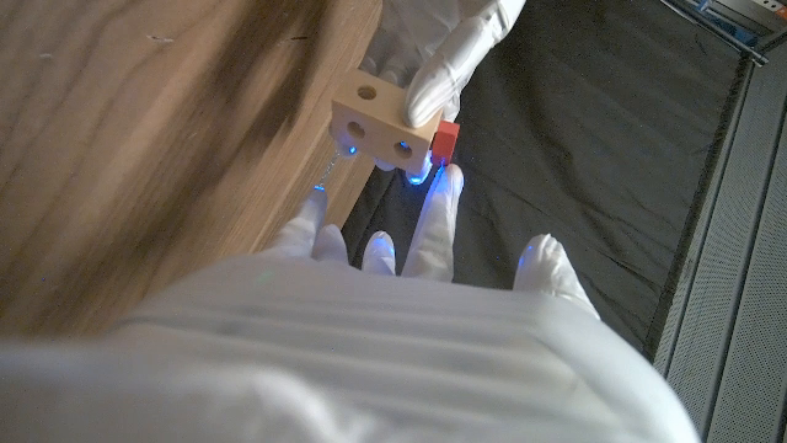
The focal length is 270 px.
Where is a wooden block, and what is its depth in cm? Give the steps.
Pixel: (370, 128)
Edges: (334, 99), (430, 140)
Size in pixels = sqrt((430 - 334)**2 + (140 - 99)**2) = 104 px
Physical size ~ 6.0 cm
Distance from the camera = focal length * physical size / size in pixels = 270 * 6.0 / 104 = 15.6 cm
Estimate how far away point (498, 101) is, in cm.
73.2
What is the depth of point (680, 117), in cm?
76.3
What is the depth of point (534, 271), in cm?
10.7
